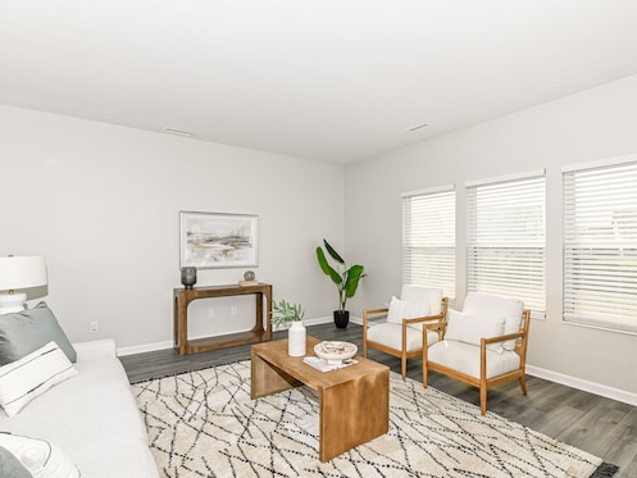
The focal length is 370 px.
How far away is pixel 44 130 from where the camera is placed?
4204mm

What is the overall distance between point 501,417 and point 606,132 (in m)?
2.56

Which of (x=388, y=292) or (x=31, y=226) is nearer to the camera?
(x=31, y=226)

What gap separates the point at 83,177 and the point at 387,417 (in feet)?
13.5

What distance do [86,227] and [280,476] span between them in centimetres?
365

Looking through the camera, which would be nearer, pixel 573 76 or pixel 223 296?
pixel 573 76

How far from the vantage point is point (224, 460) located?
2249 mm

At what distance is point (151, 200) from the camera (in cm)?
479

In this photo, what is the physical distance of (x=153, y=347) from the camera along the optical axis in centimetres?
474

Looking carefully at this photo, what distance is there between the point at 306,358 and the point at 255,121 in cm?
276

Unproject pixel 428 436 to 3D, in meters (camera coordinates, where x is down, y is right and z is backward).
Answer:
(1.35, 0.76, -2.46)

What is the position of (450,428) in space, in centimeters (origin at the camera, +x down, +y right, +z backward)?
(135, 95, -255)

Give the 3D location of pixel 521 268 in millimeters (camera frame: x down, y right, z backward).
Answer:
(310, 2126, -3722)

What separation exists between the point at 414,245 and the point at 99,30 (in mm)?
3981

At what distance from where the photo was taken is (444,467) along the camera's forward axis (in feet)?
6.95

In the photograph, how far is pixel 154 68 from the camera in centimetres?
308

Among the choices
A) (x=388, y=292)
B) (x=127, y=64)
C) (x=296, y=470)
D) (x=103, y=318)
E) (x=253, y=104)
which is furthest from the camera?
(x=388, y=292)

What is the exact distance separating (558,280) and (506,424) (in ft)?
5.13

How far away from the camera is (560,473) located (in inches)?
79.2

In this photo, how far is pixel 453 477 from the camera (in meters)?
2.03

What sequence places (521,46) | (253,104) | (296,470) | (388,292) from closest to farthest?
1. (296,470)
2. (521,46)
3. (253,104)
4. (388,292)

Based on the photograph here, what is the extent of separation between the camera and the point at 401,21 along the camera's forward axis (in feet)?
7.68

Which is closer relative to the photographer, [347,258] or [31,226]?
[31,226]
